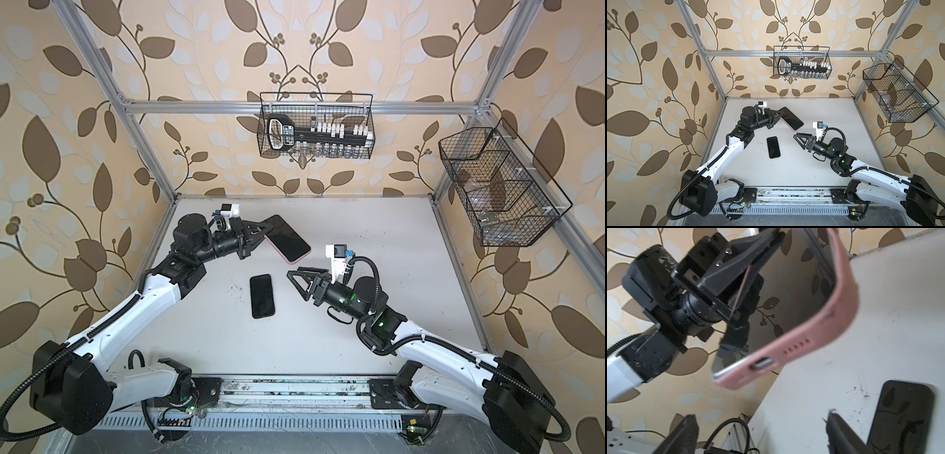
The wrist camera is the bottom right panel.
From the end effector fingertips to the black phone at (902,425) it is 302 millimetres.
